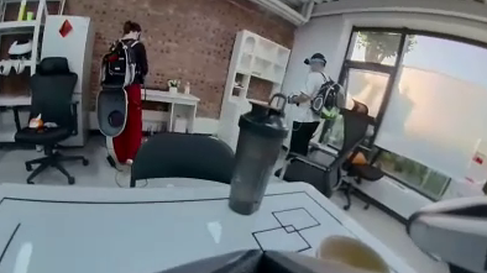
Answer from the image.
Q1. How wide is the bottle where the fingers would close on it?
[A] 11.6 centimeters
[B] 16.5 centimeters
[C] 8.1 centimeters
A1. [C] 8.1 centimeters

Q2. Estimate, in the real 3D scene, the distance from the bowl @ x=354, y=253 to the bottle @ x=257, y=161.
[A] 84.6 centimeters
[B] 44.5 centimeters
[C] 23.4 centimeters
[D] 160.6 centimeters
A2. [C] 23.4 centimeters

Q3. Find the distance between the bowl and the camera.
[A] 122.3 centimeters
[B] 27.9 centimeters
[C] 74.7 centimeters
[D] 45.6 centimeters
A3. [B] 27.9 centimeters

